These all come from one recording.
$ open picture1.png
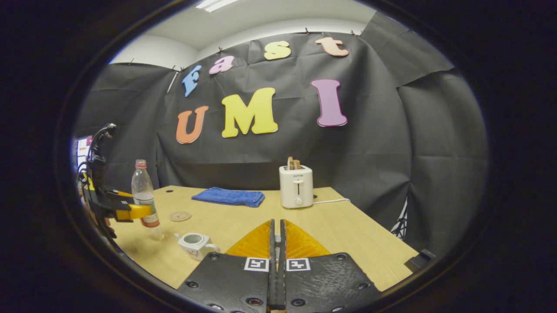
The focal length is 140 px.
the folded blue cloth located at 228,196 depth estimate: 61 cm.
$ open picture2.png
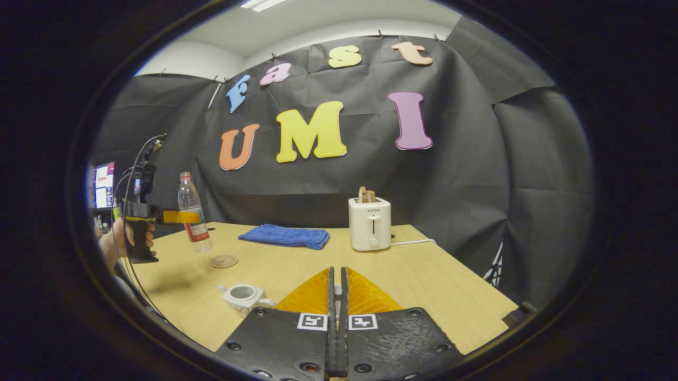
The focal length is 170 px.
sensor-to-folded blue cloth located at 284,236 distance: 60 cm.
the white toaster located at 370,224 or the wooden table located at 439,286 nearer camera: The wooden table.
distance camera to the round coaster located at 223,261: 37 cm.
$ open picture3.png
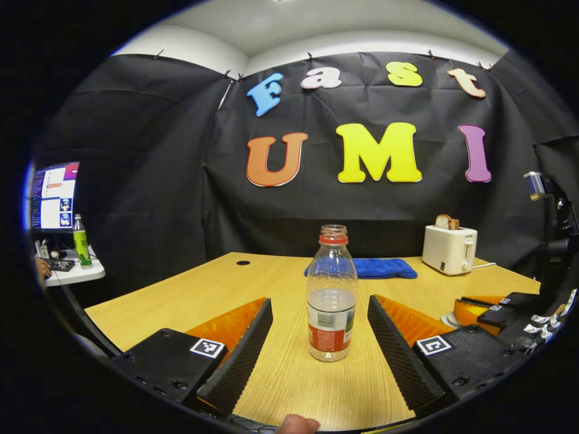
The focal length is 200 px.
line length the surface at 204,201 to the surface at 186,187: 14 cm.
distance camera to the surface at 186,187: 88 cm.
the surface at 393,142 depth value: 65 cm.
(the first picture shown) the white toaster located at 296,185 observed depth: 49 cm.
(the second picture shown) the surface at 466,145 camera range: 52 cm.
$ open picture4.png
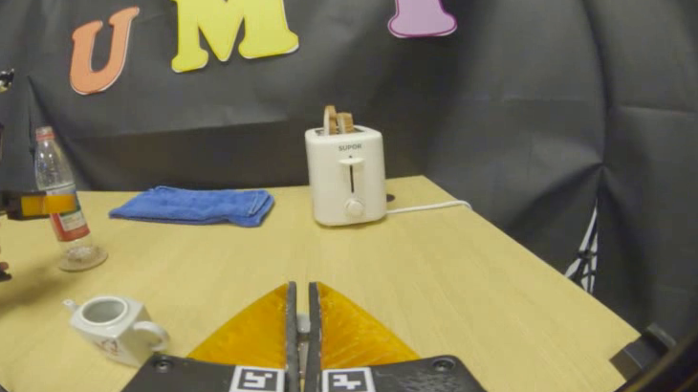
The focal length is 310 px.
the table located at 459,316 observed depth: 26 cm.
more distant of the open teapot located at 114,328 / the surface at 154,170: The surface at 154,170.
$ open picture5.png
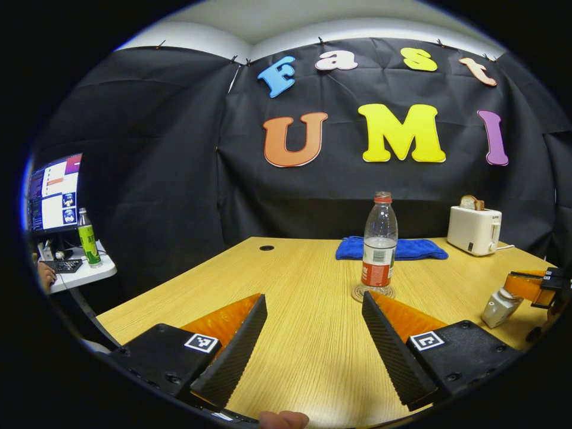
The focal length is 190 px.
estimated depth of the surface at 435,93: 48 cm.
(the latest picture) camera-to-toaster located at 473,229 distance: 35 cm.
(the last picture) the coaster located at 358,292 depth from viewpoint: 31 cm.
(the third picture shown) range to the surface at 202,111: 89 cm.
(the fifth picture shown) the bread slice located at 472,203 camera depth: 40 cm.
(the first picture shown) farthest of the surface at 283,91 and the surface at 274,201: The surface at 283,91.
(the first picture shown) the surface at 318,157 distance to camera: 69 cm.
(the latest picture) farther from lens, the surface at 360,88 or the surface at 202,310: The surface at 360,88.
